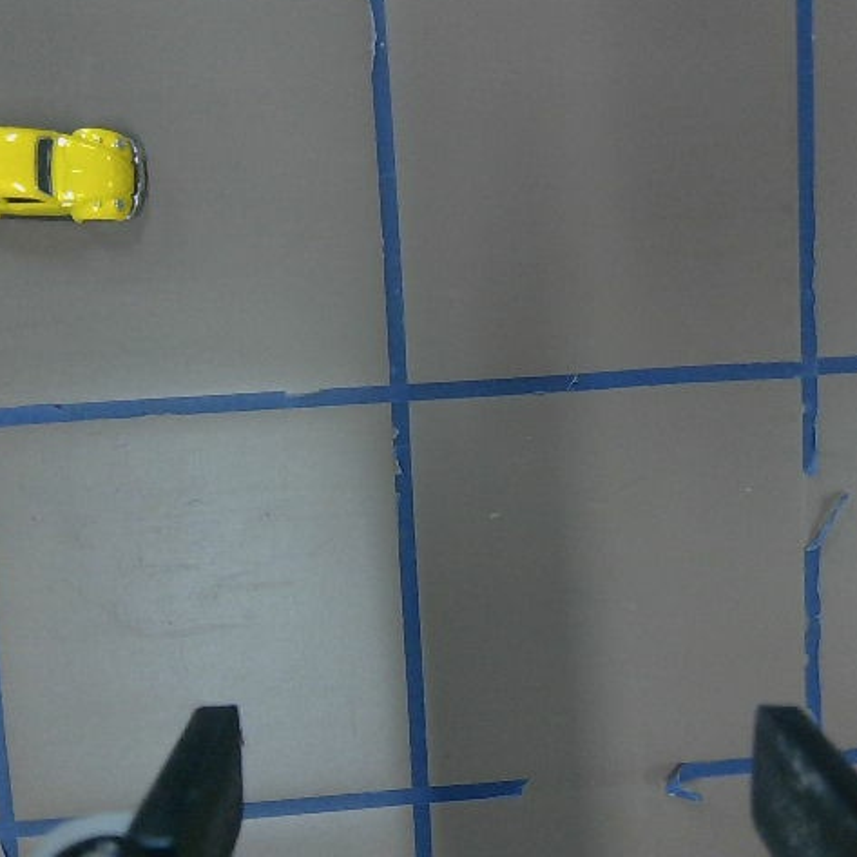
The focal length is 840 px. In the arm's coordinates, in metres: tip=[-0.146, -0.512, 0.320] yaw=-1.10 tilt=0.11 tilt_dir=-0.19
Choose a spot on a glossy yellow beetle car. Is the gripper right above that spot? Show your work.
Glossy yellow beetle car: at (84, 176)
Spot straight below the gripper: (412, 511)
Error right in the image ≈ -0.167 m
Error up in the image ≈ 0.183 m
Image right, in the arm's axes = (cos(yaw), sin(yaw)) = (cos(-1.10), sin(-1.10)) = (0.454, -0.891)
Image up, in the arm's axes = (-sin(yaw), cos(yaw)) = (0.891, 0.454)
Move = error right × image right + error up × image up = -0.167 × (0.454, -0.891) + 0.183 × (0.891, 0.454) = (0.087, 0.232) m
New position = tip + move = (-0.146, -0.512) + (0.087, 0.232) = (-0.059, -0.280) m
Distance to move = √(0.087² + 0.232²) = 0.248 m
Lined up (within 0.02 m)? 0.248 ≥ 0.02, so no
